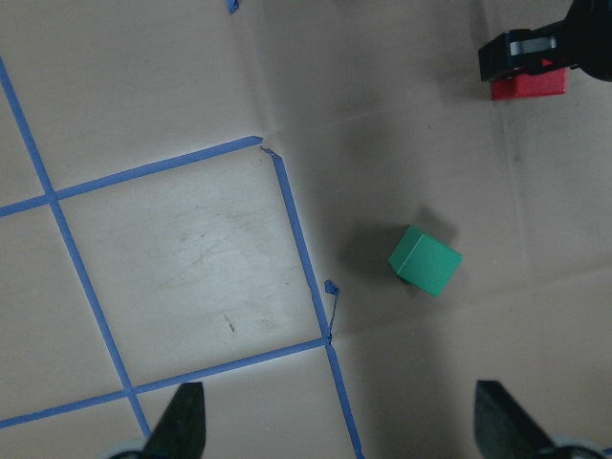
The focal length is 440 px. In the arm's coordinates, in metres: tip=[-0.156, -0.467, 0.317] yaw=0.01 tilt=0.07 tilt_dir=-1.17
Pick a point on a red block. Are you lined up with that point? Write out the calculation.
Red block: pixel (551, 83)
Where the gripper would land: (313, 230)
Error right in the image ≈ 0.218 m
Error up in the image ≈ 0.141 m
Image right, in the arm's axes = (cos(yaw), sin(yaw)) = (cos(0.01), sin(0.01)) = (1.000, 0.010)
Image up, in the arm's axes = (-sin(yaw), cos(yaw)) = (-0.010, 1.000)
Move = error right × image right + error up × image up = 0.218 × (1.000, 0.010) + 0.141 × (-0.010, 1.000) = (0.217, 0.143) m
Target = tip + move = (-0.156, -0.467) + (0.217, 0.143) = (0.061, -0.324) m
Distance to move = √(0.217² + 0.143²) = 0.260 m
Lined up (within 0.02 m)? 0.260 ≥ 0.02, so no
